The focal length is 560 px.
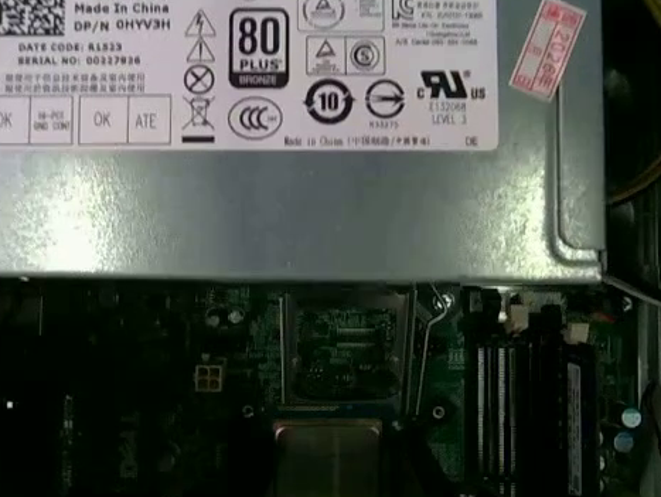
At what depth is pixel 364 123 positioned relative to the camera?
0.082 m

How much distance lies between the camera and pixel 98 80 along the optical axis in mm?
80

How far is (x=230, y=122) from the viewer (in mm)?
81

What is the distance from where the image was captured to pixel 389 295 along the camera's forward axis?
22.4cm

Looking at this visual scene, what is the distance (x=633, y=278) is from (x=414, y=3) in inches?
7.39

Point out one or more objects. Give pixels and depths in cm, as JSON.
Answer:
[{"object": "big grey power supply box", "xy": [239, 208], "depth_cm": 8.1}, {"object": "socket", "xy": [340, 356], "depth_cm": 22.4}, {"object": "cpu", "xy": [327, 477], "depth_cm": 15.2}]

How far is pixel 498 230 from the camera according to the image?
0.084 meters

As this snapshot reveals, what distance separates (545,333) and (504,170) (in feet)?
0.491

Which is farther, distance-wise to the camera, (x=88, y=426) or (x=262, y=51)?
(x=88, y=426)

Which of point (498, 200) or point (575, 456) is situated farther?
point (575, 456)

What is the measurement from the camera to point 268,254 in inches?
3.21

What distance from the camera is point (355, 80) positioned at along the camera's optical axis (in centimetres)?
8.2

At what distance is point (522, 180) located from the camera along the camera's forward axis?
0.275 feet

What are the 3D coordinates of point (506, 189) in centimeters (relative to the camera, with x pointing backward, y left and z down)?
(-8.4, -2.6, -0.9)

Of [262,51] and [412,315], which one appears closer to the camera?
[262,51]

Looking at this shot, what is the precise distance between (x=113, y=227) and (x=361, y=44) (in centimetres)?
4.5

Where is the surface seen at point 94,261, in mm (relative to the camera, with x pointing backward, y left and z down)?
(-80, 35, 2)

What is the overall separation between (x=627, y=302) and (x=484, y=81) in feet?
0.590
